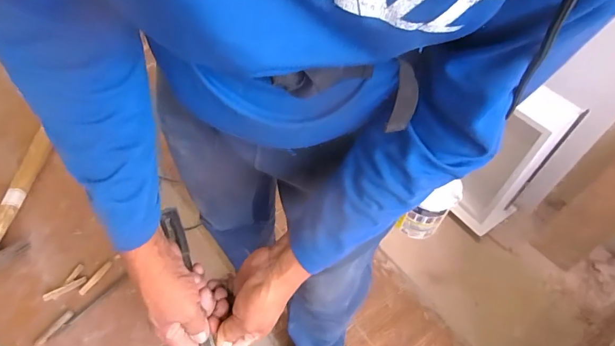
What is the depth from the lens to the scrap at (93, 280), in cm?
53.9
